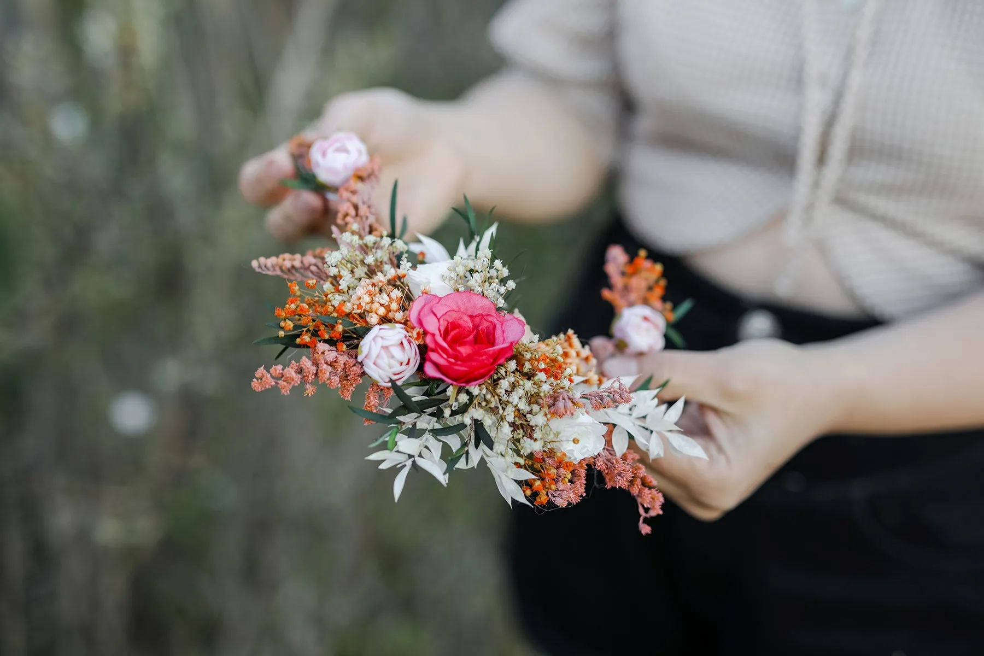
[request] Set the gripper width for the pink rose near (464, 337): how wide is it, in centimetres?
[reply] 5.0 centimetres.
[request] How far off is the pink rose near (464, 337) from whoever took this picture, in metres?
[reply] 0.446 metres.
